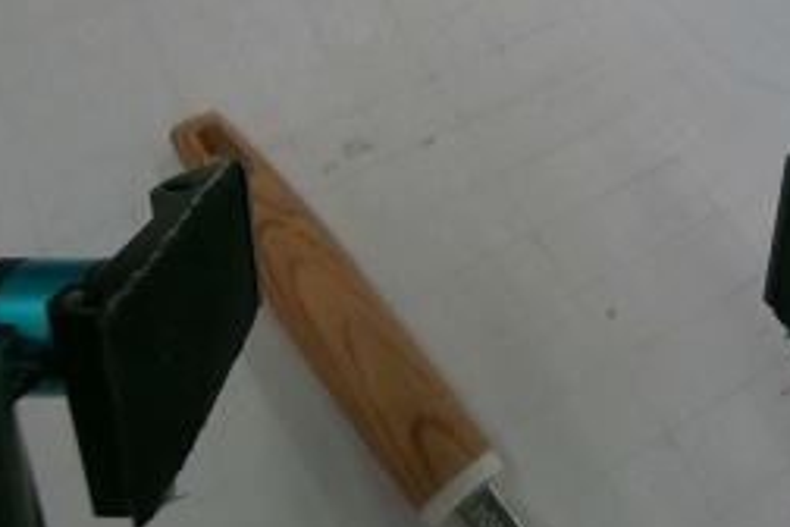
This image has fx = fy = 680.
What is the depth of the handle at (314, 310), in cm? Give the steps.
Real size: about 2.1 cm
Edges: (287, 332), (362, 275)
Apparent size = sqrt((362 - 287)^2 + (332 - 275)^2) = 94 px
Distance from the camera = focal length * real size / apparent size = 680 * 2.1 / 94 = 15.2 cm
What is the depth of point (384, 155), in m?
0.195
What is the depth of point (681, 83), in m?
0.206
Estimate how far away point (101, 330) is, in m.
0.062
